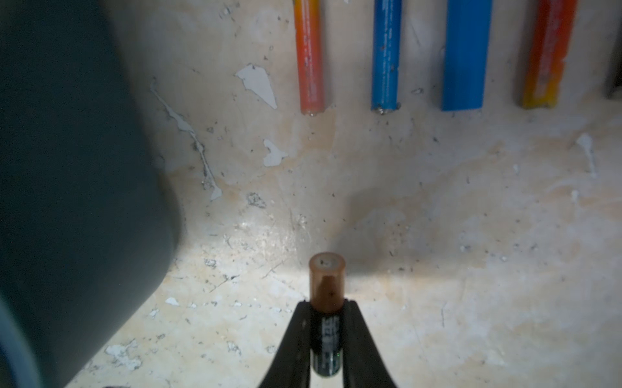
Taking 2.2 inches as the threshold, is point (x=168, y=282) beyond it from the camera?
1: No 2: Yes
2
point (x=438, y=16) further from lens than point (x=216, y=184)
1: No 2: Yes
1
Which is nearest the camera out of point (x=541, y=18) and point (x=459, y=317)?
1: point (x=541, y=18) 2: point (x=459, y=317)
1
